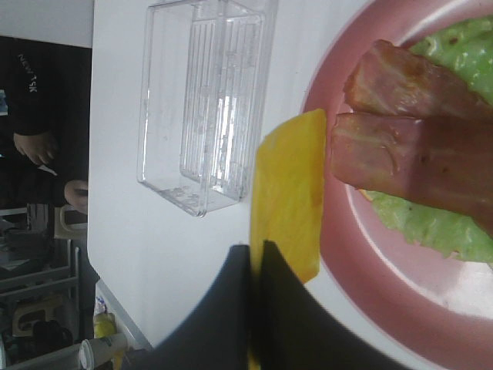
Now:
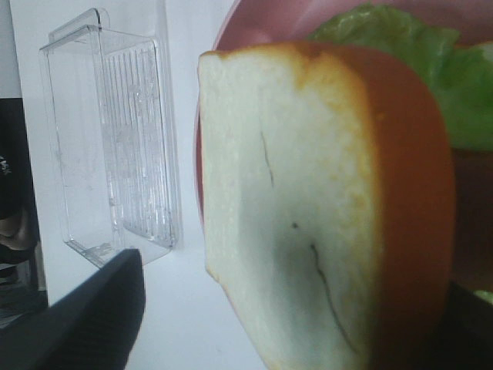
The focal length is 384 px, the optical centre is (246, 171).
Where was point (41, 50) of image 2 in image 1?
[150, 7]
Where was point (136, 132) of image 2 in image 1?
[224, 94]
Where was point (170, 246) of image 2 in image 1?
[240, 197]
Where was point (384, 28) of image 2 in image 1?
out of view
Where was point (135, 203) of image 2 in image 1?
[210, 156]
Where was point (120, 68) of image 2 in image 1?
[218, 35]
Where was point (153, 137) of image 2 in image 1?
[241, 100]
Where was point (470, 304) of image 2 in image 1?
on the gripper
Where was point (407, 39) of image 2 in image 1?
out of view
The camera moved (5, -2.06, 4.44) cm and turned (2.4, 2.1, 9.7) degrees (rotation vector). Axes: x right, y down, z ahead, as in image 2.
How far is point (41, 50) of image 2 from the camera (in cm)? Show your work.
In image 1: (150, 7)
Lens distortion: small
Without the rotation = (150, 7) rotated by (-2.4, -2.1, -9.7) degrees = (112, 43)
Shift in x = 112 - 41 = 71 px
Pixels from centre = 112 - 246 = -134 px
Depth = (focal length × move right - pixels from centre × move ahead) / shift = (384 × 5 - (-134) × 4.44) / 71 = (1920 - (-594.96)) / 71 = 2514.96 / 71 = 35.4 cm
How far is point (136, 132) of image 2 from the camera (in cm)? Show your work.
In image 1: (224, 94)
Lens distortion: small
Without the rotation = (224, 94) rotated by (-2.4, -2.1, -9.7) degrees = (199, 116)
Shift in x = 199 - 136 = 63 px
Pixels from centre = 199 - 246 = -47 px
Depth = (focal length × move right - pixels from centre × move ahead) / shift = (384 × 5 - (-47) × 4.44) / 63 = (1920 - (-208.68)) / 63 = 2128.68 / 63 = 33.8 cm
